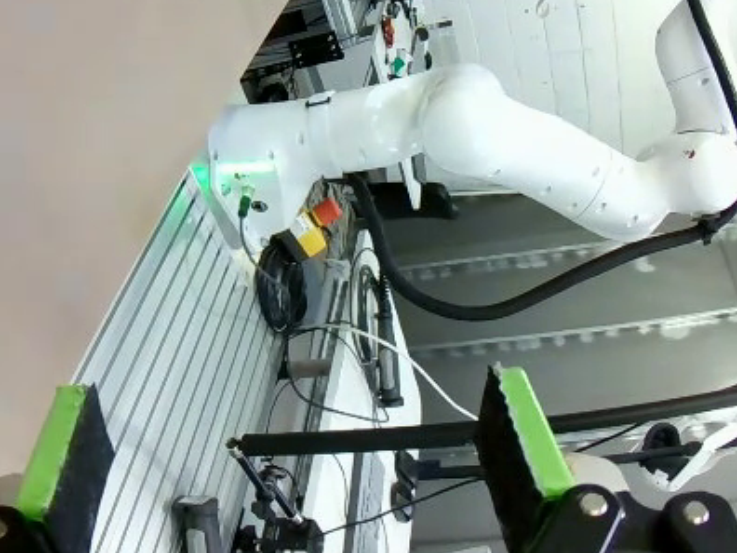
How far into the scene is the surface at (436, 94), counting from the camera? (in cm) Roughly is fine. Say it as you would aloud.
eighty centimetres
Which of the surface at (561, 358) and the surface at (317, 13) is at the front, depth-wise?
the surface at (317, 13)
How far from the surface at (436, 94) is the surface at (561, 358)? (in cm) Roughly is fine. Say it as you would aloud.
two hundred ninety-one centimetres
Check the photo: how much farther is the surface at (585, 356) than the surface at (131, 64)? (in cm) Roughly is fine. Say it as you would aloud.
two hundred ninety-nine centimetres
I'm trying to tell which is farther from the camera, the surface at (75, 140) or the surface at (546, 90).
the surface at (546, 90)
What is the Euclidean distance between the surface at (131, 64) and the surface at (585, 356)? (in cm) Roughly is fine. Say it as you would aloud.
three hundred thirty-three centimetres
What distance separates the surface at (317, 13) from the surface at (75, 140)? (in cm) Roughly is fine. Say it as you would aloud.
one hundred seventy-three centimetres
